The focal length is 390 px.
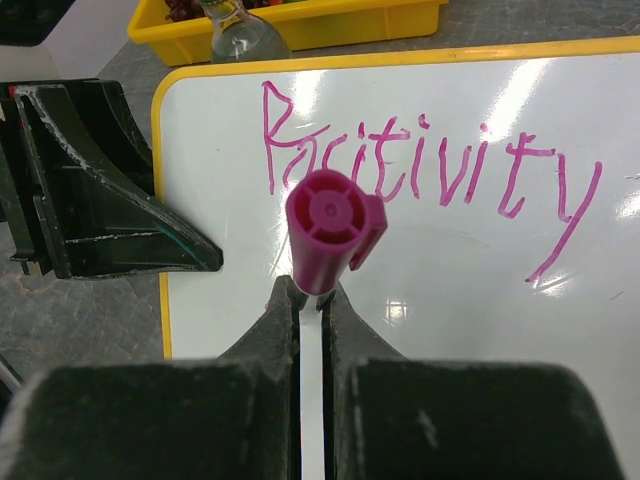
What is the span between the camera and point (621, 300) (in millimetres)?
160

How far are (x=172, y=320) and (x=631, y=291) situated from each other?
0.24m

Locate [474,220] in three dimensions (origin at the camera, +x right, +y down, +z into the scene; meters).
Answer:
(0.070, -0.009, 0.175)

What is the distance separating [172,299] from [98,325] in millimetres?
182

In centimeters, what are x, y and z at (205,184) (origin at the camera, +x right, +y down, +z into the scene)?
(-6.4, -3.2, 22.2)

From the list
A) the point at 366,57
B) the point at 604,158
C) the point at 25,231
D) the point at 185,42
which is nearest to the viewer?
the point at 604,158

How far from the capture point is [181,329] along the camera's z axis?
0.806 feet

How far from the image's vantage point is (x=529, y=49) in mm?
156

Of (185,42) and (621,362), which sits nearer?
(621,362)

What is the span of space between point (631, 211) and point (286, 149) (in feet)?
0.50

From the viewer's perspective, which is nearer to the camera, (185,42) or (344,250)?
(344,250)

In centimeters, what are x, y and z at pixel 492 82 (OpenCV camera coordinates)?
(7.4, -6.7, 16.4)

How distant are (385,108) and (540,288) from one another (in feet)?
0.35

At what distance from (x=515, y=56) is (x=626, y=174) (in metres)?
0.06

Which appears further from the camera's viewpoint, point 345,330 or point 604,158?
point 604,158

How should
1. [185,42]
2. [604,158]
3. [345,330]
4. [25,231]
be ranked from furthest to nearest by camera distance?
[185,42] → [25,231] → [604,158] → [345,330]

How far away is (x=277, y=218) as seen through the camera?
0.21 metres

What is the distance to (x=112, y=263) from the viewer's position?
224mm

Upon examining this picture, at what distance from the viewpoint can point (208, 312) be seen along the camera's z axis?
236 millimetres

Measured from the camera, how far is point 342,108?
0.19 meters

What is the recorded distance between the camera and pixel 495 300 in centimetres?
17.7

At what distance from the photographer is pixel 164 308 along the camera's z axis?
0.812 ft

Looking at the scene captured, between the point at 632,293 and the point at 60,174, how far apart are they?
26.9 centimetres
